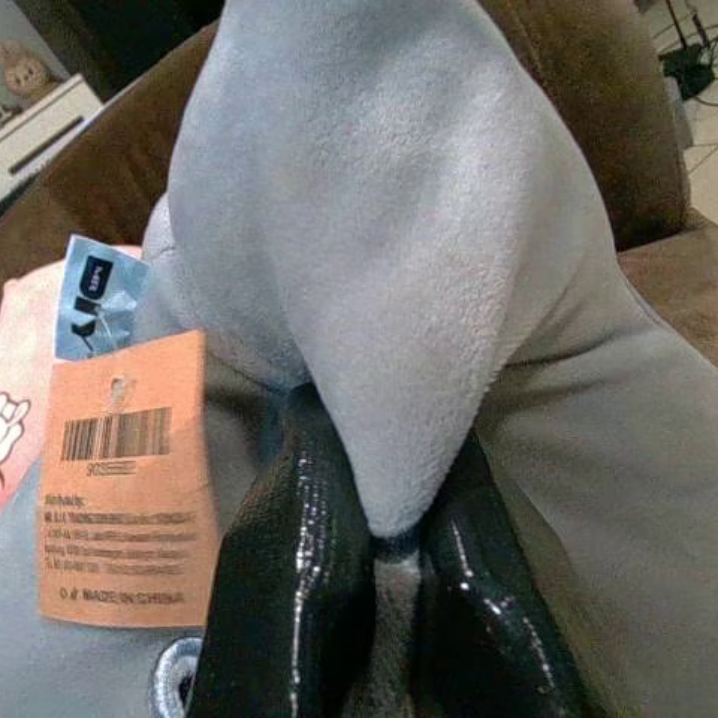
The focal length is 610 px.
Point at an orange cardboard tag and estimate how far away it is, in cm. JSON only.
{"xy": [124, 479], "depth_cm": 10.3}
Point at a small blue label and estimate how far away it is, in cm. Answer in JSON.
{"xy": [93, 296], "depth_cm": 12.3}
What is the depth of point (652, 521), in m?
0.105
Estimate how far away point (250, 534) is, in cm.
6.4
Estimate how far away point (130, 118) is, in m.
0.884
